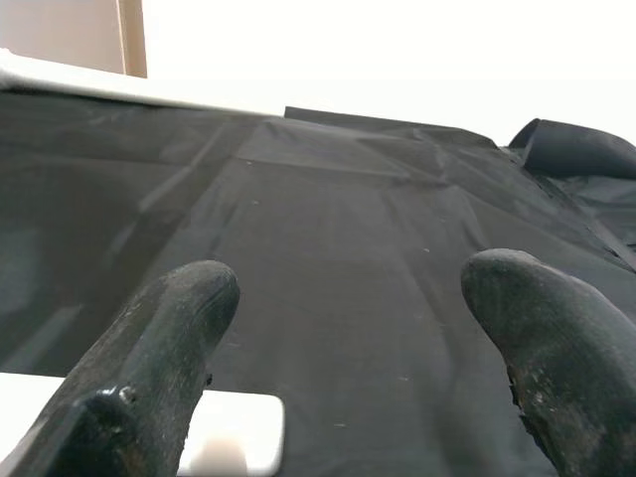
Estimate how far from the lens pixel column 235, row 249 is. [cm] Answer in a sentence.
From where the picture was taken, pixel column 235, row 249 is about 26.7 cm away.

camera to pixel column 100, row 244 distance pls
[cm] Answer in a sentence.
Looking through the camera, pixel column 100, row 244 is about 24.9 cm away.

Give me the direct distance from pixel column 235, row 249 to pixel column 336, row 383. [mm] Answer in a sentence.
Measured in 3D, the distance from pixel column 235, row 249 to pixel column 336, row 383 is 117 mm.

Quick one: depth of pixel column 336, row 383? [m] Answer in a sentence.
The range from the camera to pixel column 336, row 383 is 0.190 m.

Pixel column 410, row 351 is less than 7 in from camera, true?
no

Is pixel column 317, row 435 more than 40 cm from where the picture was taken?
no

